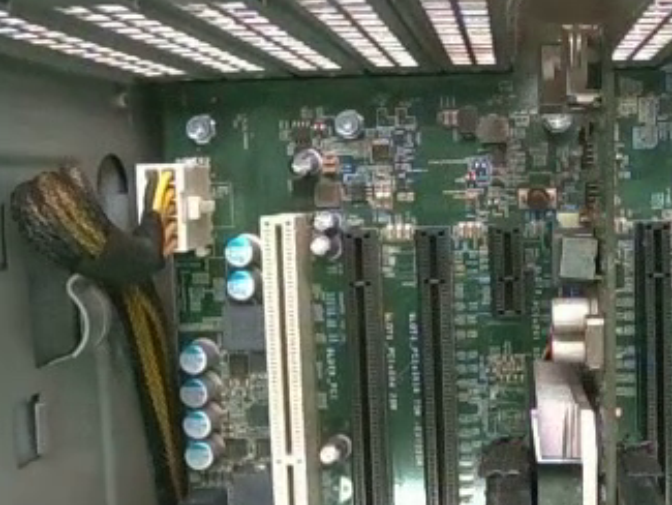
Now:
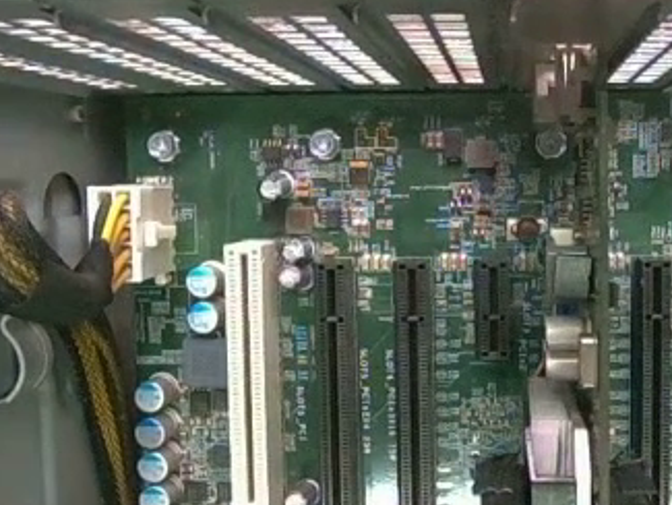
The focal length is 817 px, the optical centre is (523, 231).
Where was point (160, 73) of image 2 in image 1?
[202, 59]
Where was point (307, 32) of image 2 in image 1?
[345, 13]
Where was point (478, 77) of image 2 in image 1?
[491, 58]
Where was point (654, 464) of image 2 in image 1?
[658, 414]
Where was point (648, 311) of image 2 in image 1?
[650, 270]
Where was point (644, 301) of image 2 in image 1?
[646, 261]
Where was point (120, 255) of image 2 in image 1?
[169, 226]
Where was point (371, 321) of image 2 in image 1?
[395, 287]
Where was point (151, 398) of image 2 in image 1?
[195, 360]
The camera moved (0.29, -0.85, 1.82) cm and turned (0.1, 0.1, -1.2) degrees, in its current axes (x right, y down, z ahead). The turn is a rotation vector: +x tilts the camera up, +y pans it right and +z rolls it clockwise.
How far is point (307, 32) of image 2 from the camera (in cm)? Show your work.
Match in image 1: (345, 13)
Lens distortion: small
Corrected for the turn = (345, 13) rotated by (-0.1, -0.1, 1.2) degrees = (348, 11)
Disparity in x = 348 - 307 = 41 px
Pixels from centre = 348 - 523 = -175 px
Depth = (focal length * move right - pixels from centre * move ahead) / disparity = (817 * 0.29 - (-175) * 1.82) / 41 = (236.93 - (-318.5)) / 41 = 555.43 / 41 = 13.5 cm
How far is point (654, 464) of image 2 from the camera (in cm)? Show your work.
Match in image 1: (658, 414)
Lens distortion: small
Corrected for the turn = (658, 414) rotated by (-0.1, -0.1, 1.2) degrees = (653, 418)
Disparity in y = 418 - 464 = -46 px
Pixels from centre = 418 - 231 = 187 px
Depth = (focal length * move down - pixels from centre * move ahead) / disparity = (817 * (-0.85) - 187 * 1.82) / (-46) = (-694.45 - 340.34) / (-46) = -1034.79 / (-46) = 22.5 cm
